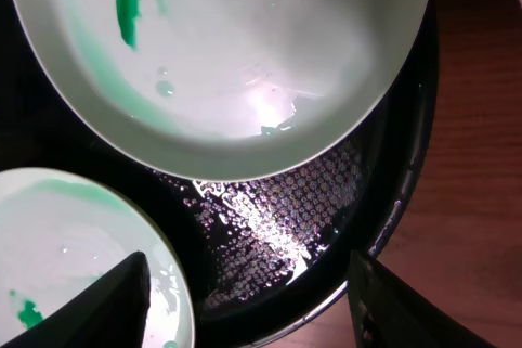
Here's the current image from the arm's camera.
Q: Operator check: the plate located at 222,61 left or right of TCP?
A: Left
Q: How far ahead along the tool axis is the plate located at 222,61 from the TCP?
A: 11.0 cm
